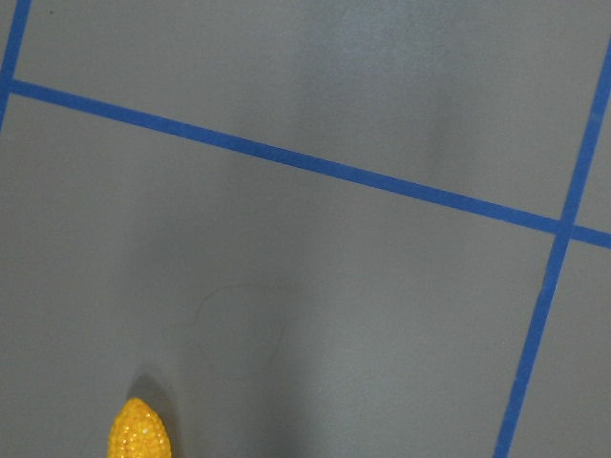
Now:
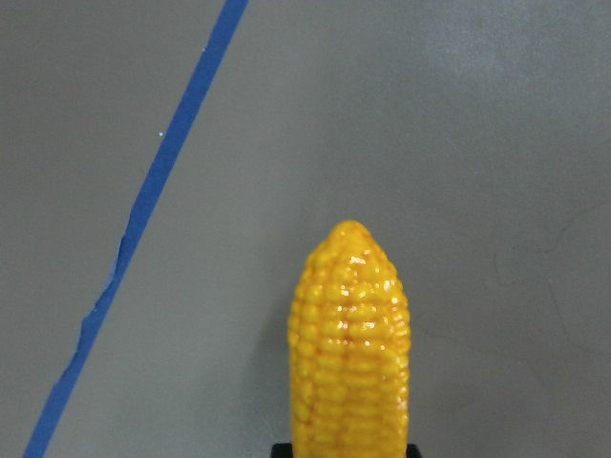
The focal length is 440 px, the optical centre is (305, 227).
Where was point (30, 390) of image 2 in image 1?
out of view
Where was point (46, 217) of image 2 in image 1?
out of view
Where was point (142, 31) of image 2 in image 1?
out of view
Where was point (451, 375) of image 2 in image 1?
[171, 377]
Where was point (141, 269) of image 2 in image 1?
out of view
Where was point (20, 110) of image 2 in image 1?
out of view
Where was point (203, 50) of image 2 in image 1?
out of view
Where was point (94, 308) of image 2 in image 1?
out of view
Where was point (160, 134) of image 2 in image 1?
out of view
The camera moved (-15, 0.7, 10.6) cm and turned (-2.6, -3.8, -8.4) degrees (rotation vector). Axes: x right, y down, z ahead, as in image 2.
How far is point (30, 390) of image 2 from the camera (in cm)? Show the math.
In image 1: out of view, so can't triangulate
Estimated depth ≈ 22.7 cm
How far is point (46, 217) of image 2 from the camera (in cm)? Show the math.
In image 1: out of view, so can't triangulate
Estimated depth ≈ 22.3 cm
